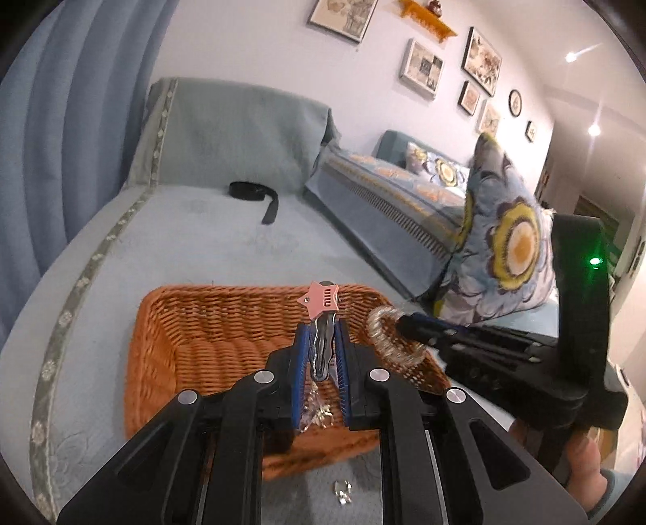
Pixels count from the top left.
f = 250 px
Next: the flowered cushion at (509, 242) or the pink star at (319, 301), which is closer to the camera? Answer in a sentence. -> Looking at the flowered cushion at (509, 242) and the pink star at (319, 301), what sits nearer the lens is the pink star.
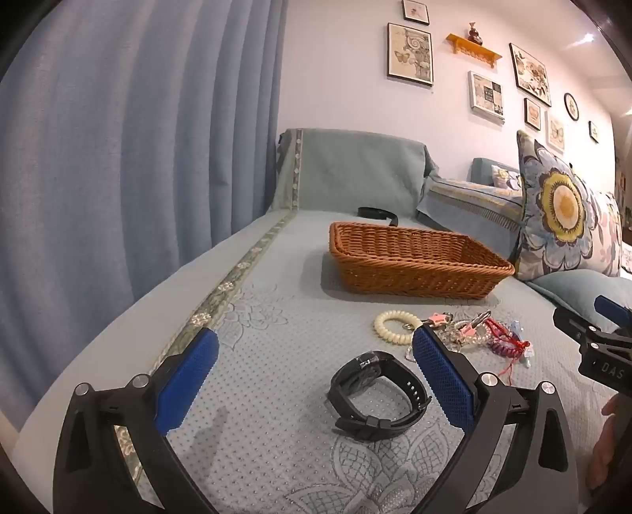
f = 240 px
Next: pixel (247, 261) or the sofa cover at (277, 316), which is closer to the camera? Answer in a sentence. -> Looking at pixel (247, 261) and the sofa cover at (277, 316), what sits nearer the lens is the sofa cover at (277, 316).
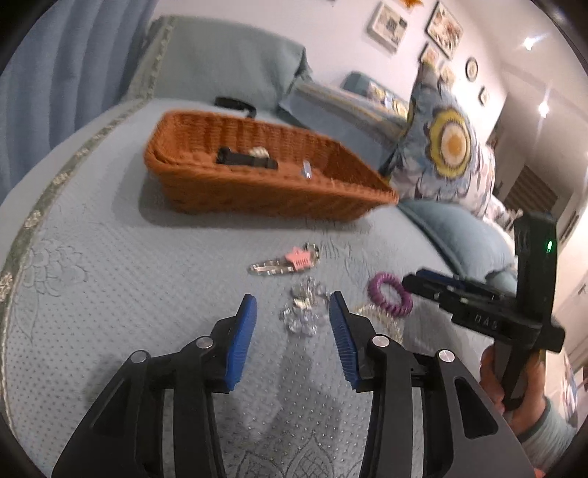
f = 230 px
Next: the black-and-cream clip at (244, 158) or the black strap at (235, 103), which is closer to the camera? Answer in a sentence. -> Looking at the black-and-cream clip at (244, 158) and the black strap at (235, 103), what sits nearer the lens is the black-and-cream clip.
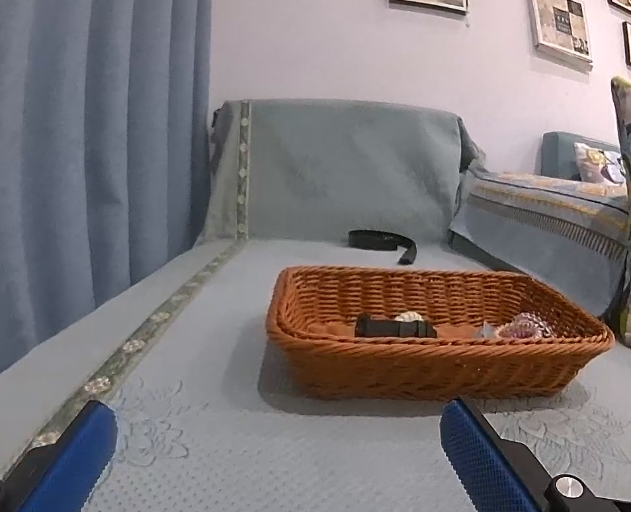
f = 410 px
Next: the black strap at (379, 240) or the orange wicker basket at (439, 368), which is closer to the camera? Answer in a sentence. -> Looking at the black strap at (379, 240) and the orange wicker basket at (439, 368), what sits nearer the lens is the orange wicker basket.
